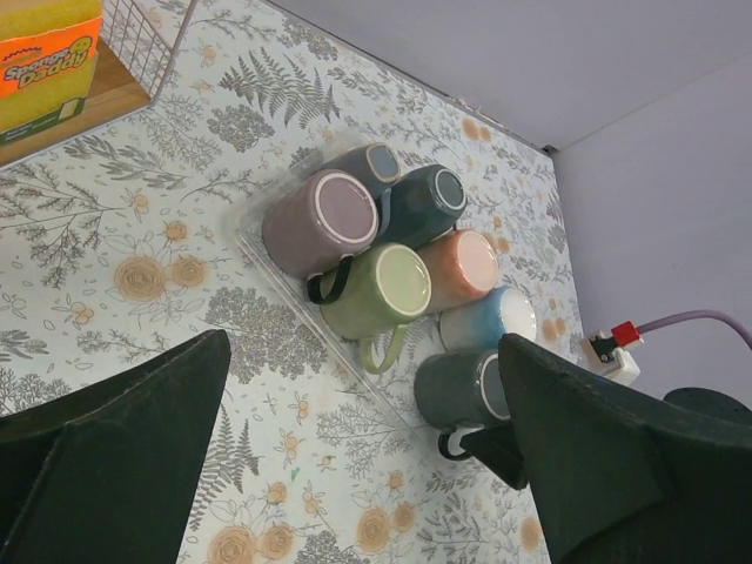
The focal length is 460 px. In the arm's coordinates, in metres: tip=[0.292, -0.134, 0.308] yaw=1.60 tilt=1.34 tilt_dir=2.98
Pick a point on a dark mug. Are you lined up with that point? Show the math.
Dark mug: at (429, 200)
Where the gripper would land if lowered straight down: (133, 419)
Gap right in the image ≈ 0.215 m
Gap up in the image ≈ 0.226 m
Image right, in the arm's axes = (cos(yaw), sin(yaw)) = (cos(1.60), sin(1.60)) = (-0.029, 1.000)
Image up, in the arm's axes = (-sin(yaw), cos(yaw)) = (-1.000, -0.029)
Move = gap right * image right + gap up * image up = 0.215 * (-0.029, 1.000) + 0.226 * (-1.000, -0.029) = (-0.232, 0.208) m
Target = tip + move = (0.292, -0.134) + (-0.232, 0.208) = (0.060, 0.074) m
Distance to move = sqrt((-0.232)^2 + 0.208^2) = 0.312 m
Lined up (within 0.02 m)? 0.312 >= 0.02, so no
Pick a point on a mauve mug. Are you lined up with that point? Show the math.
Mauve mug: at (322, 223)
Where the gripper would land if lowered straight down: (133, 419)
Gap right in the image ≈ 0.102 m
Gap up in the image ≈ 0.167 m
Image right, in the arm's axes = (cos(yaw), sin(yaw)) = (cos(1.60), sin(1.60)) = (-0.029, 1.000)
Image up, in the arm's axes = (-sin(yaw), cos(yaw)) = (-1.000, -0.029)
Move = gap right * image right + gap up * image up = 0.102 * (-0.029, 1.000) + 0.167 * (-1.000, -0.029) = (-0.170, 0.097) m
Target = tip + move = (0.292, -0.134) + (-0.170, 0.097) = (0.122, -0.037) m
Distance to move = sqrt((-0.170)^2 + 0.097^2) = 0.196 m
Lined up (within 0.02 m)? 0.196 >= 0.02, so no
